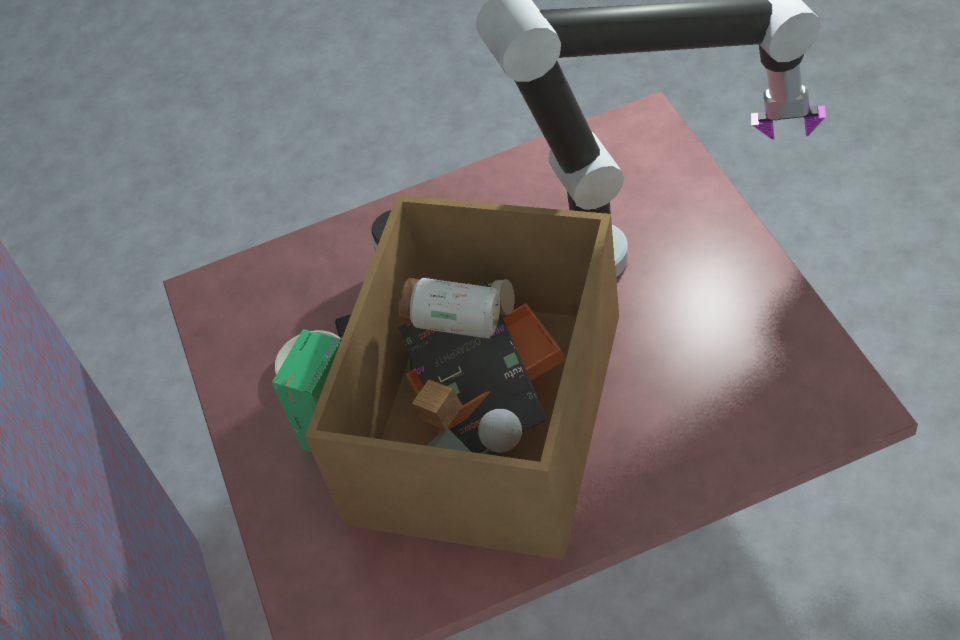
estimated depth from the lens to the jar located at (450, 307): 1.62 m
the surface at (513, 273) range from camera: 1.80 m
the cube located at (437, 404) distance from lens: 1.59 m
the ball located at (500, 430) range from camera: 1.61 m
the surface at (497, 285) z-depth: 1.75 m
